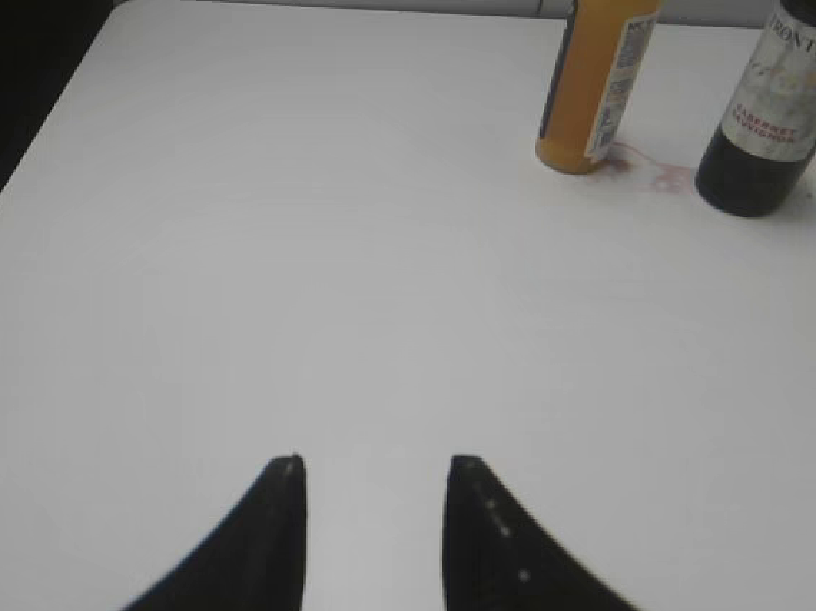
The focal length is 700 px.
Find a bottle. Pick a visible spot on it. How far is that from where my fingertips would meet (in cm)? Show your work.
Where the fingertips would meet: at (374, 513), depth ~ 12.0 cm
Bottle: at (607, 35), depth ~ 42.3 cm
Forward = object depth - fingertip depth = 42.3 - 12.0 = 30.3 cm
Right of the fingertips ~ 14.4 cm
Down from the fingertips ~ -20.5 cm
Distance = sqrt(forward**2 + right**2 + down**2) = sqrt(30.3**2 + 14.4**2 + (-20.5)**2) = 39.3 cm
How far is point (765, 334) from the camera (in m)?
0.421
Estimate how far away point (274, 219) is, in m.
0.487
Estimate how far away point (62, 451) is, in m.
0.373
